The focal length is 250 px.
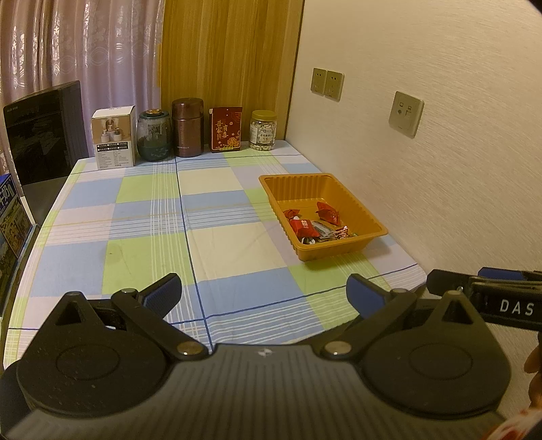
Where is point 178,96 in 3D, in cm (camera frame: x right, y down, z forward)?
(-30.3, -41.7, 79.4)

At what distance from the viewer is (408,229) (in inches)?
20.84

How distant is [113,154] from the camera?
2.299ft

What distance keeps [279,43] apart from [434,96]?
638 mm

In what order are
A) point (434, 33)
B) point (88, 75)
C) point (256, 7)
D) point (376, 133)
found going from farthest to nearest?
point (88, 75)
point (256, 7)
point (376, 133)
point (434, 33)

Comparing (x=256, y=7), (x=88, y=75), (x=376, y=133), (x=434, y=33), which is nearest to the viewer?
(x=434, y=33)

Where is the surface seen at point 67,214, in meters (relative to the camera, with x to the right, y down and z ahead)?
(-0.509, 0.000, 0.515)

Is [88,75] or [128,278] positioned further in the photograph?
[88,75]

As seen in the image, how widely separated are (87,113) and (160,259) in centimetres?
149.7

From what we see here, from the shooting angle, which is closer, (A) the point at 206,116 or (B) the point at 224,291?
(B) the point at 224,291

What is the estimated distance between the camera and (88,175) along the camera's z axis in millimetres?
675

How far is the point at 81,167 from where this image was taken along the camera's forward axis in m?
0.716

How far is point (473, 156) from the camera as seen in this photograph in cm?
34.5

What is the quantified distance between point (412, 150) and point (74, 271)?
0.756 metres

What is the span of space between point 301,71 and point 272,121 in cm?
22.9

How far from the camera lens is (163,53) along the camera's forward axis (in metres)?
0.684

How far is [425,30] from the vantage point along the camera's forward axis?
352 millimetres

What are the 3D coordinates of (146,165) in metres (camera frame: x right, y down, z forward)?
(-0.388, -0.164, 0.770)

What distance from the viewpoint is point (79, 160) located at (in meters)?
0.752

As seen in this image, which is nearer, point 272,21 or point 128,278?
point 128,278

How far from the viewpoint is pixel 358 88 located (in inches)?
23.69

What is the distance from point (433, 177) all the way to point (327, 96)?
44.9 cm

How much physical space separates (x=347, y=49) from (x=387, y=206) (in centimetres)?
47.1
